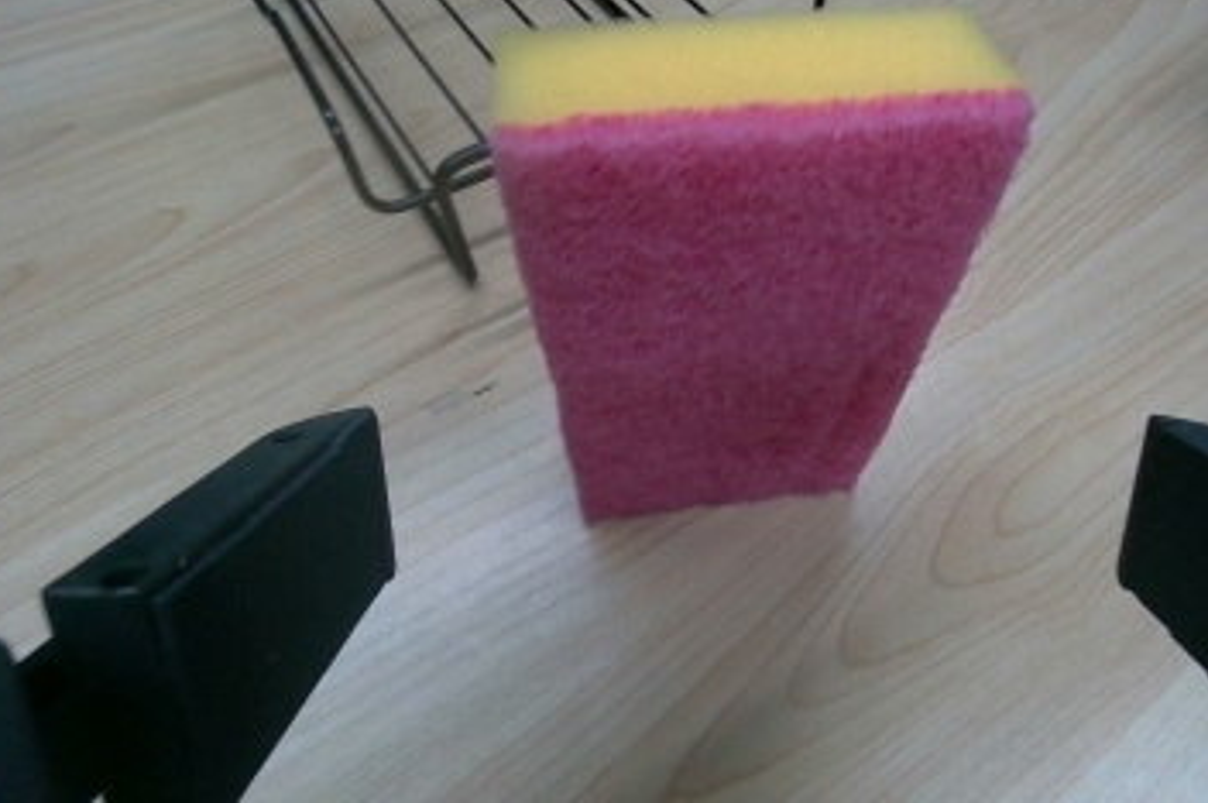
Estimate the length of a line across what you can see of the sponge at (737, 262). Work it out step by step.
Real size ≈ 6.5 cm
Edges: (527, 279), (975, 243)
Size in the image = √((975 - 527)² + (279 - 243)²) = 449 px
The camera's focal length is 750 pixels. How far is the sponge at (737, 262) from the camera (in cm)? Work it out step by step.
Depth = focal length × real size / size in the image = 750 × 6.5 / 449 = 10.9 cm
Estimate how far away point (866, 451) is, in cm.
16.6
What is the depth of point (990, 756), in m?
0.154
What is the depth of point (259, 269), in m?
0.220
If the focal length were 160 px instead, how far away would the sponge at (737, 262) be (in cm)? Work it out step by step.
Depth = focal length × real size / size in the image = 160 × 6.5 / 449 = 2.3 cm
